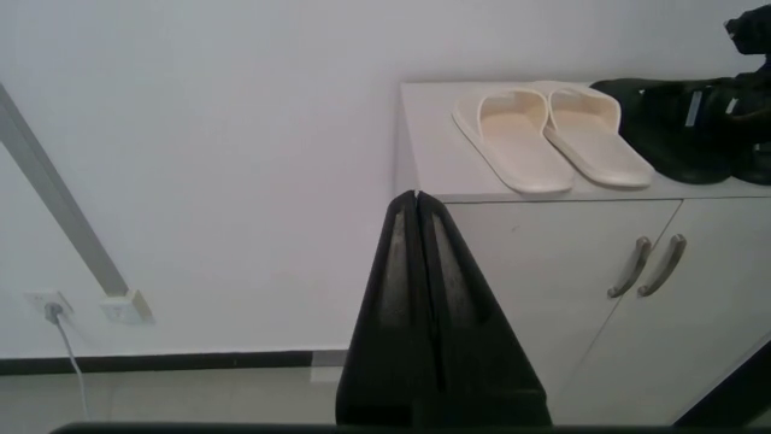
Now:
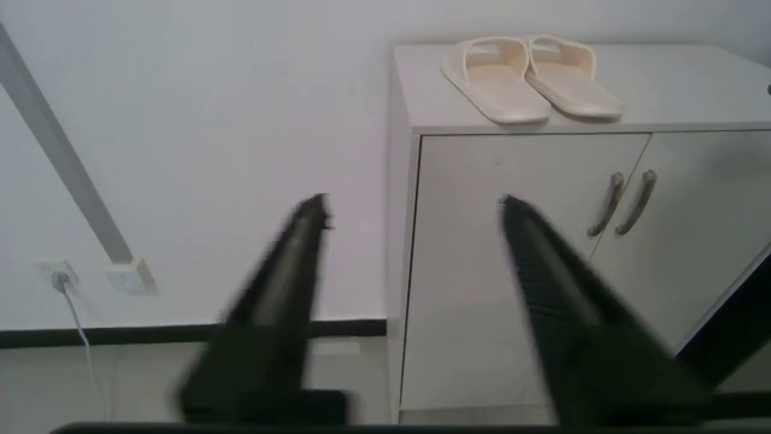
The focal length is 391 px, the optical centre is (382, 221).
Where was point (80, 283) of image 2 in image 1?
[73, 314]
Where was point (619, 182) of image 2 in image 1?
[645, 245]
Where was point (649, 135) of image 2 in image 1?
[681, 201]
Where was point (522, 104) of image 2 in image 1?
[543, 173]
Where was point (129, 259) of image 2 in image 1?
[124, 292]
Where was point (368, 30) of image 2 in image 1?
[374, 67]
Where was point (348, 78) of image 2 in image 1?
[353, 115]
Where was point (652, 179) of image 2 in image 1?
[681, 242]
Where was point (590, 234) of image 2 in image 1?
[611, 295]
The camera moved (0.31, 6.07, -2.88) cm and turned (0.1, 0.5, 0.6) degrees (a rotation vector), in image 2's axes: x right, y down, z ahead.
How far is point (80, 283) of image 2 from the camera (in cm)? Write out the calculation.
Same point in image 1: (73, 314)
Lens distortion: small
Without the rotation = (73, 314) rotated by (-0.1, -0.5, -0.6) degrees = (68, 319)
Parallax in y = 319 - 283 = 36 px
Pixels from centre = 319 - 221 = 98 px
Depth = (focal length * move down - pixels from centre * move ahead) / parallax = (391 * 6.07 - 98 * (-2.88)) / 36 = (2373.37 - (-282.24)) / 36 = 2655.61 / 36 = 73.8 cm
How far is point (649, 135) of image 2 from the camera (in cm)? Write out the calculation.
Same point in image 1: (681, 201)
Lens distortion: small
Without the rotation = (681, 201) rotated by (-0.1, -0.5, -0.6) degrees = (675, 199)
Parallax in y = 199 - 135 = 64 px
Pixels from centre = 199 - 221 = -22 px
Depth = (focal length * move down - pixels from centre * move ahead) / parallax = (391 * 6.07 - (-22) * (-2.88)) / 64 = (2373.37 - 63.36) / 64 = 2310.01 / 64 = 36.1 cm
